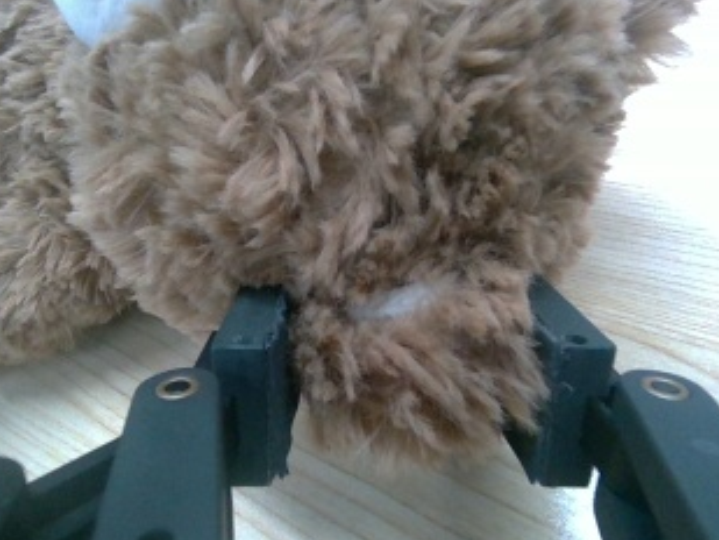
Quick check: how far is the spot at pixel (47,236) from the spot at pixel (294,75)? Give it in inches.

Close to 4.3 in.

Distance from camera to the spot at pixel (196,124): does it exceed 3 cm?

yes

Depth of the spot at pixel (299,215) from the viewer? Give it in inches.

Approximately 3.0 in.

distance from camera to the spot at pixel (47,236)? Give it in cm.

Its depth is about 14.2 cm.

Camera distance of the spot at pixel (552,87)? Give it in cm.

Roughly 7.4 cm from the viewpoint.

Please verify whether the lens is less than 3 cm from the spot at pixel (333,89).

no

